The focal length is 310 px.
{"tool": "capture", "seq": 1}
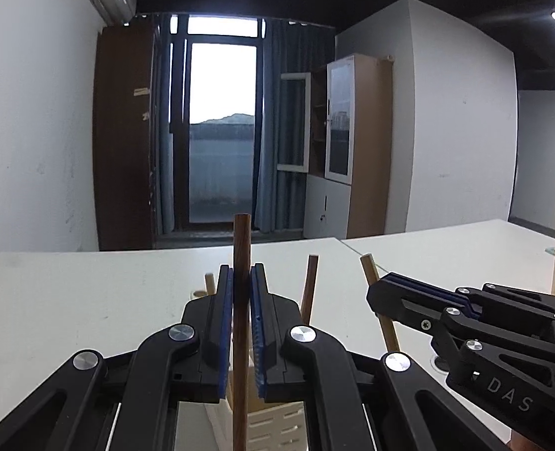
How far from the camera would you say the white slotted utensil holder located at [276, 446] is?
0.21 m
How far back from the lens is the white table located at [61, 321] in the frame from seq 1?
0.48 m
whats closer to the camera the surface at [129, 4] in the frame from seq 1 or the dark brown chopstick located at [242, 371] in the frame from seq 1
the dark brown chopstick located at [242, 371] in the frame from seq 1
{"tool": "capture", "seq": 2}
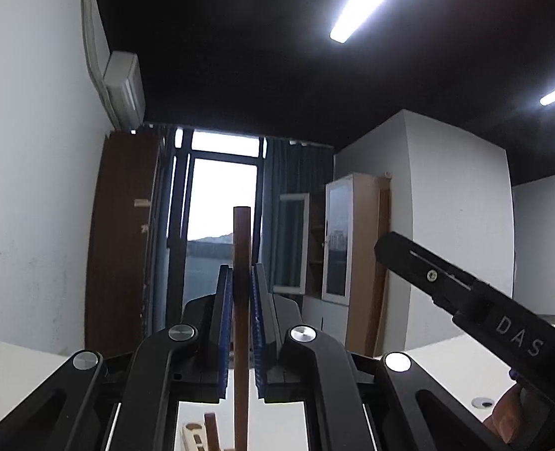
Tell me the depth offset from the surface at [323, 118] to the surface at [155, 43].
-1.14 m
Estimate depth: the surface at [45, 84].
0.94 m
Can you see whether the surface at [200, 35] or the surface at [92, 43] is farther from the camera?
the surface at [200, 35]
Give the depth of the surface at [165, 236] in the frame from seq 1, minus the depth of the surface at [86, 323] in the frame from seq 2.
1.25 m
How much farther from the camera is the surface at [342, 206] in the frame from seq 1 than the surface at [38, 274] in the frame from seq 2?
1.38 m
